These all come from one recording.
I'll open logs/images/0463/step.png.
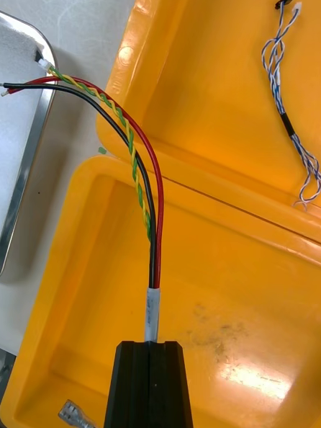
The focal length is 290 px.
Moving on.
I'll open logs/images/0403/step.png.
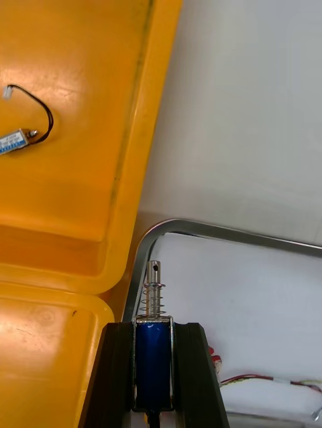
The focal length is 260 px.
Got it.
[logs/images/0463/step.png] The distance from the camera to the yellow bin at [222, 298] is 29.1 cm.
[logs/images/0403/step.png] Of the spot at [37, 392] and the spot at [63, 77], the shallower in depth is the spot at [63, 77].
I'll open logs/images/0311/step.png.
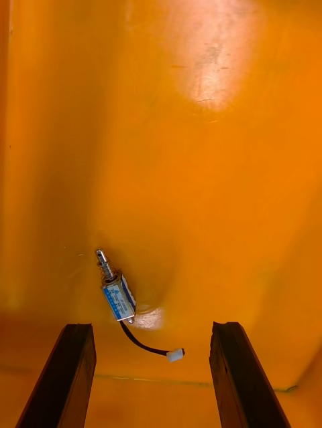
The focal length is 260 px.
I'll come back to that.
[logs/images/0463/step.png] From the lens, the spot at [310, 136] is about 24.3 cm away.
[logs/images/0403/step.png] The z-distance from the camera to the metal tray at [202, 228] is 24.5 cm.
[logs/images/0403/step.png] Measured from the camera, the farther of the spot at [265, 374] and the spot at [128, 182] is the spot at [265, 374].
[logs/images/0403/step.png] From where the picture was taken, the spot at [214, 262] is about 28.3 cm away.
